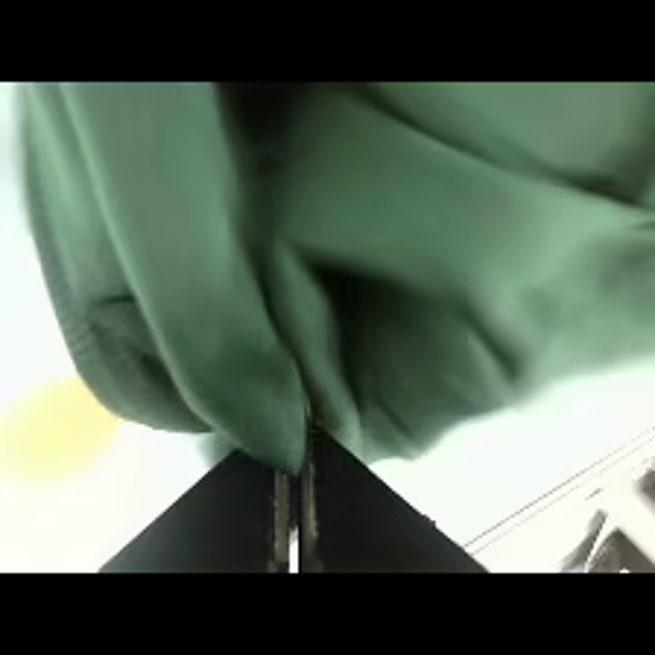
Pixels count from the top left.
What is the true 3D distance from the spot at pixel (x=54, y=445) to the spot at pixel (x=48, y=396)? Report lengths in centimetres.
1.8 cm
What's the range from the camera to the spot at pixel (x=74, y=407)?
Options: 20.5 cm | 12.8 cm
20.5 cm
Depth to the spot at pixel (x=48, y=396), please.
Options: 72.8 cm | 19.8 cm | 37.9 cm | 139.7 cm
19.8 cm
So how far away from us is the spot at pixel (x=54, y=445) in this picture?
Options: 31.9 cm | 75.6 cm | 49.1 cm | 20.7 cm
20.7 cm
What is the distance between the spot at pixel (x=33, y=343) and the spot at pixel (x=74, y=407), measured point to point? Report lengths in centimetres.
2.7 cm
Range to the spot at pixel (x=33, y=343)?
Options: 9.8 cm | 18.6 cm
18.6 cm
